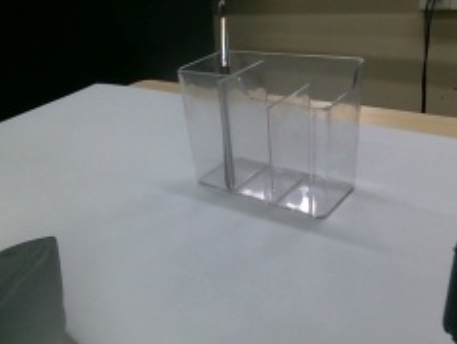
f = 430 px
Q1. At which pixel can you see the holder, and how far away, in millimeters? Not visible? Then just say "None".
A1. column 278, row 129, 292 millimetres

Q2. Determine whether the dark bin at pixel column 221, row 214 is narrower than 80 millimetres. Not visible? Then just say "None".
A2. None

